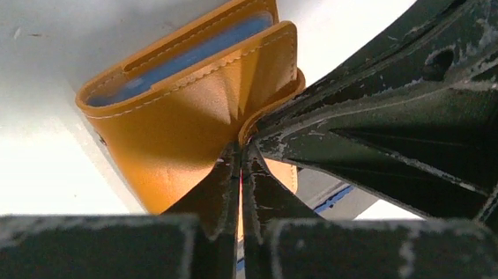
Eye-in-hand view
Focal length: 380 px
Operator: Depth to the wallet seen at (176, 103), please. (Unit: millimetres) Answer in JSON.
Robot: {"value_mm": 122}
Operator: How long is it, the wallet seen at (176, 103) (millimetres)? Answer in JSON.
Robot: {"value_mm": 75}
